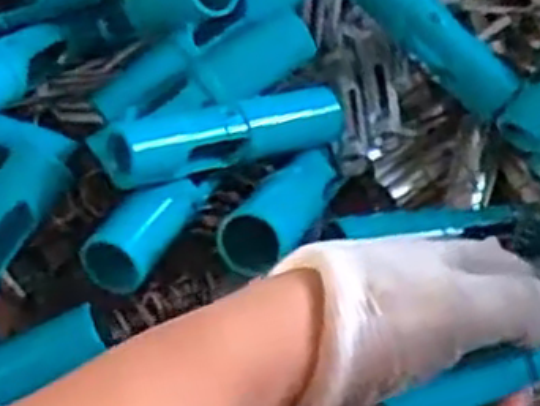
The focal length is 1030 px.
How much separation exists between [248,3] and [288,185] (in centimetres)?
9.3

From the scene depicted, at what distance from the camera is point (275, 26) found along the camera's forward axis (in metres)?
0.51

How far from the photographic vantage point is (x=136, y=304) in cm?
44.1

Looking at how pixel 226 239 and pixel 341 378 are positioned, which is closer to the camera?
pixel 341 378

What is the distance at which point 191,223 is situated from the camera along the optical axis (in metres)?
0.46

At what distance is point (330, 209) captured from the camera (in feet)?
1.63

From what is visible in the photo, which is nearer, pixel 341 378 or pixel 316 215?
pixel 341 378

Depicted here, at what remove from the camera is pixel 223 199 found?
1.546 feet

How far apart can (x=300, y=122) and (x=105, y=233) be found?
116 mm

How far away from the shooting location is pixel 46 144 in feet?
1.63

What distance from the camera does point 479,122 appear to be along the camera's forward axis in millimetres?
513

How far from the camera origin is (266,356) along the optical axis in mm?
308

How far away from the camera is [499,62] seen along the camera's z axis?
51.4cm

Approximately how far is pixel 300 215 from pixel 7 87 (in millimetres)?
160

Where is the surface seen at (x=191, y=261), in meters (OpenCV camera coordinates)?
(-0.035, 0.026, 0.456)

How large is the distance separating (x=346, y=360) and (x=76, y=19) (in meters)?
0.26

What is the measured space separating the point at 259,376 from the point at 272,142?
20.1 centimetres

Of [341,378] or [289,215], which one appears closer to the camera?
[341,378]

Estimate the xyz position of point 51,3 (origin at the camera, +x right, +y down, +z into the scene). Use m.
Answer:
(-0.106, -0.096, 0.500)

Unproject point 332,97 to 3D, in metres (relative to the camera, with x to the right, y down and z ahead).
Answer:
(0.031, -0.052, 0.509)

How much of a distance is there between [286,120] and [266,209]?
47 mm
